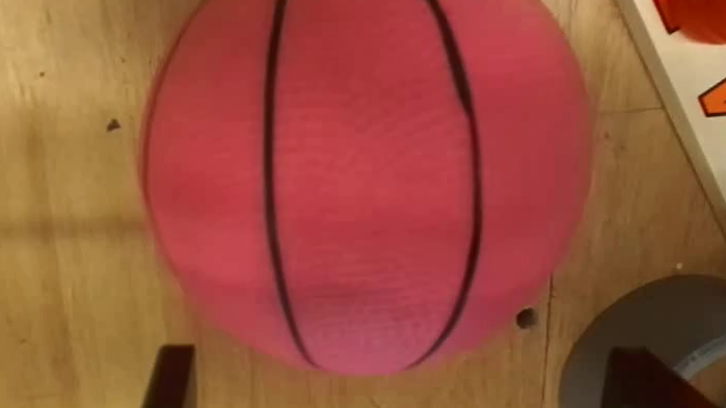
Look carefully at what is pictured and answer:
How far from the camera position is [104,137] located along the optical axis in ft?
0.825

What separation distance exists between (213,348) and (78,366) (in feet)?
0.167

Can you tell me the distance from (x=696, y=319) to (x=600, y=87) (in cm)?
9.1

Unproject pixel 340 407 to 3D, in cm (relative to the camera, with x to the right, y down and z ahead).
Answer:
(-0.9, 8.2, 30.3)

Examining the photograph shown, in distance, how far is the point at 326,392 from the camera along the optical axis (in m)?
0.300

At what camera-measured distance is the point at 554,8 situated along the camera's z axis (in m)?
0.282

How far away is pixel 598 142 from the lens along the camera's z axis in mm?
300

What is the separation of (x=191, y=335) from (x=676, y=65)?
196mm

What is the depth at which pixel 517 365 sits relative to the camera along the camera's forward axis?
320 millimetres

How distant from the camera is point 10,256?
0.253 metres

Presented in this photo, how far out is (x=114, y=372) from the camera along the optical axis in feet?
0.900

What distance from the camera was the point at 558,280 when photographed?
0.313m

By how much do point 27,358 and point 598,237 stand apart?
223 millimetres

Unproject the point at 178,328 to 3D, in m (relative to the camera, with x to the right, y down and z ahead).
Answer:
(-0.069, 0.047, 0.276)

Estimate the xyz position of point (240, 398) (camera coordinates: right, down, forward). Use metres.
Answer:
(-0.048, 0.076, 0.291)

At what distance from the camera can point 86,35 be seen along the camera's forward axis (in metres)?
0.242

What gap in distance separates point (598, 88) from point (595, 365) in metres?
0.107
